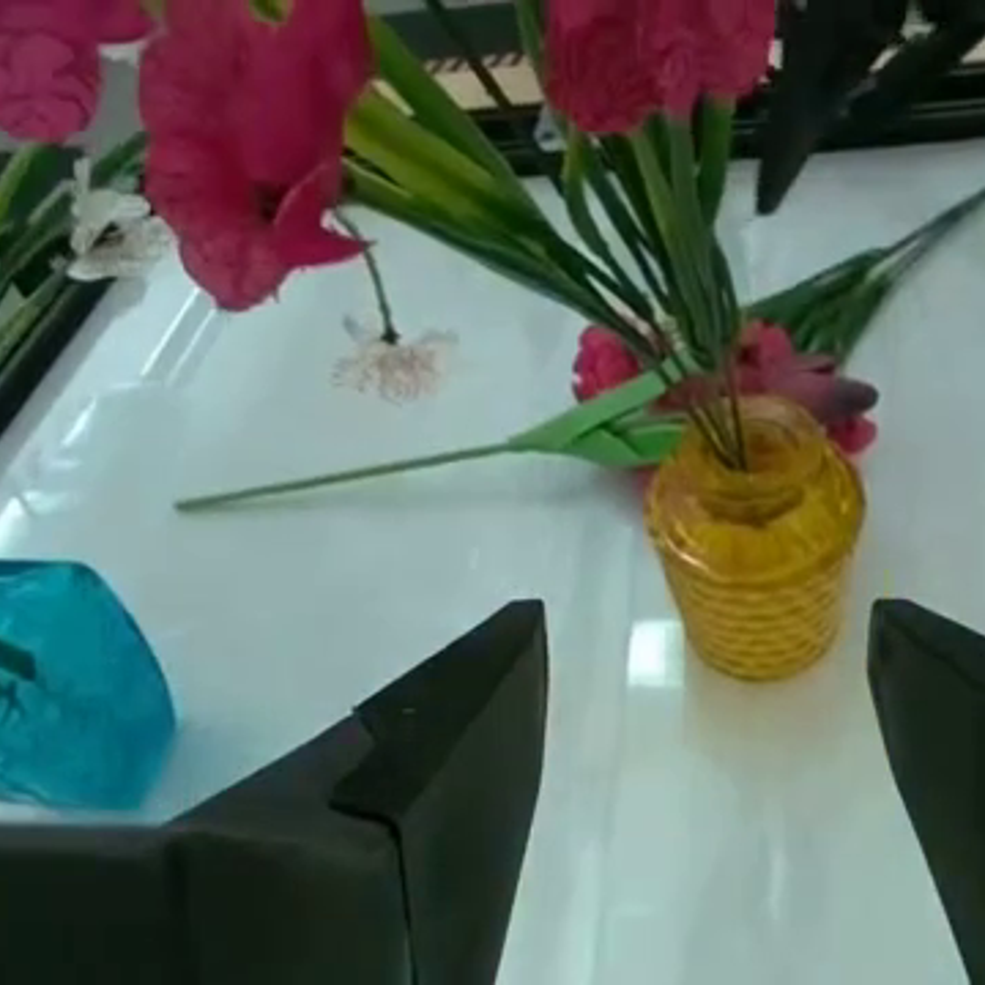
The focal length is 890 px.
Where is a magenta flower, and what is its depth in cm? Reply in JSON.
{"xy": [253, 83], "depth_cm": 7.5}
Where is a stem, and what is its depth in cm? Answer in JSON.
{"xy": [192, 504], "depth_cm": 43.8}
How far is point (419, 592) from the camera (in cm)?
38.4
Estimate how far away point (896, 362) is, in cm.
43.6
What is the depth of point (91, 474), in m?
0.46
